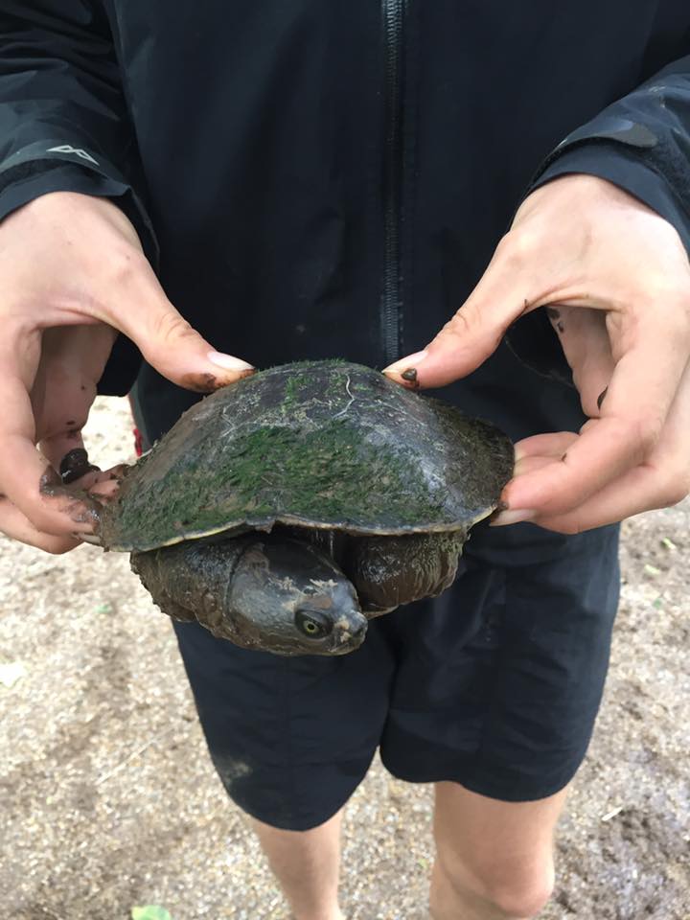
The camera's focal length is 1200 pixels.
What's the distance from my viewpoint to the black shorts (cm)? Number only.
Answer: 102.6
